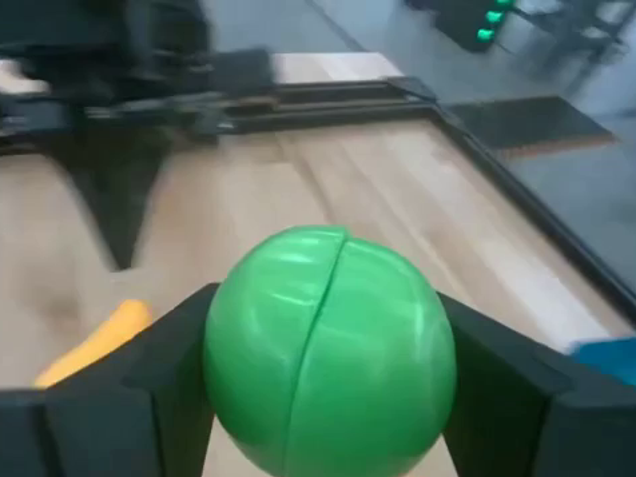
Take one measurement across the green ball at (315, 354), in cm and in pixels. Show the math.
Physical span ≈ 4.4 cm
Endpoints: (205, 354), (453, 354)
Apparent span = 453 - 205 = 248 px
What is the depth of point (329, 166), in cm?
51.2
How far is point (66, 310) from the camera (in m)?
0.334
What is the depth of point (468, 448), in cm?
7.7
